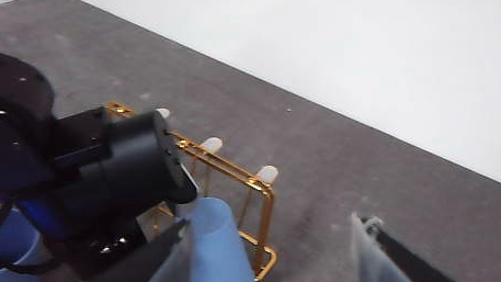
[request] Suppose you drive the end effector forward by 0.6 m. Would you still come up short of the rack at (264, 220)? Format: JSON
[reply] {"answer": false}
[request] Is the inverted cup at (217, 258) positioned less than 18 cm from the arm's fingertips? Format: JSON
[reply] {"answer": false}
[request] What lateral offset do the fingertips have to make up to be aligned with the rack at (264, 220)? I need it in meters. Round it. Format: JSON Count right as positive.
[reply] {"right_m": -0.02}
